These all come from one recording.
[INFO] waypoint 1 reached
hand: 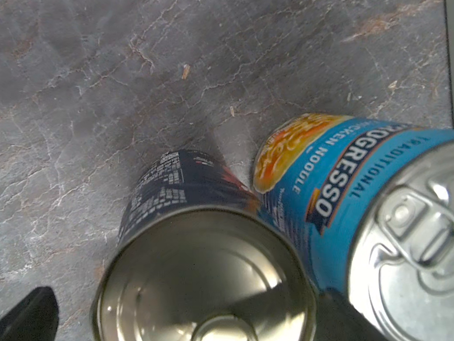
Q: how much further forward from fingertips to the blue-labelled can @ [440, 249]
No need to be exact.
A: 1 cm.
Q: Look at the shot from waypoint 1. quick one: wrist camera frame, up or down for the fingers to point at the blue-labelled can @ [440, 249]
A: Up.
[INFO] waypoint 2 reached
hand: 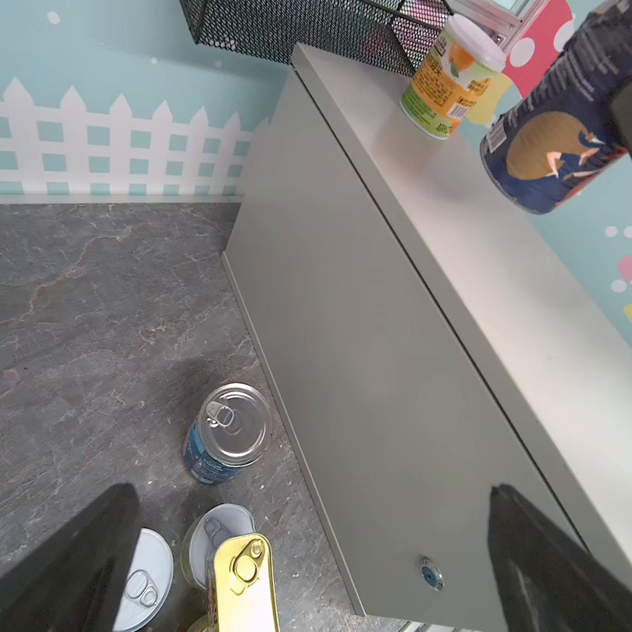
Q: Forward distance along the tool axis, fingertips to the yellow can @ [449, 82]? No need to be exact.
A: 36 cm.
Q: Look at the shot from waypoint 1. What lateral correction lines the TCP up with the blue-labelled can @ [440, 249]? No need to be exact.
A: Right 9 cm.
